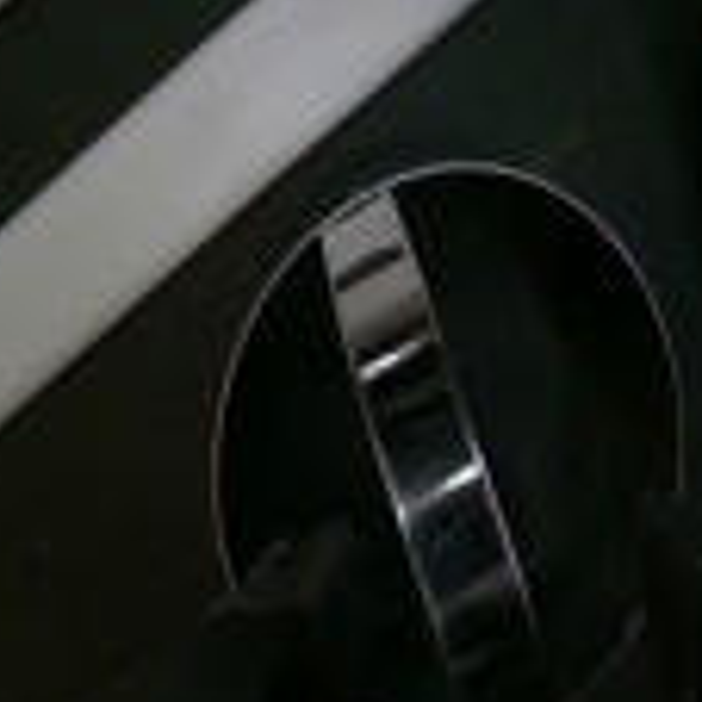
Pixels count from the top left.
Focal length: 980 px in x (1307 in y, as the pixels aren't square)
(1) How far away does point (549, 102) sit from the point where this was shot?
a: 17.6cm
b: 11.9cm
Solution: a
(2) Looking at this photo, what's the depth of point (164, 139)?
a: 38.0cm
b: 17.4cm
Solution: b
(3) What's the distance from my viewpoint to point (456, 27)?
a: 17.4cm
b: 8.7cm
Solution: a
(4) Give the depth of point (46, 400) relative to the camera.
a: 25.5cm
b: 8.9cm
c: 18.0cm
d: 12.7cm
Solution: c
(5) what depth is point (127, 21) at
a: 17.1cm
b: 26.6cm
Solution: a
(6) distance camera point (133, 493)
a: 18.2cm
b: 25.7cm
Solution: a
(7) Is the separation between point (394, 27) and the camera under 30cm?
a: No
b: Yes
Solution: b
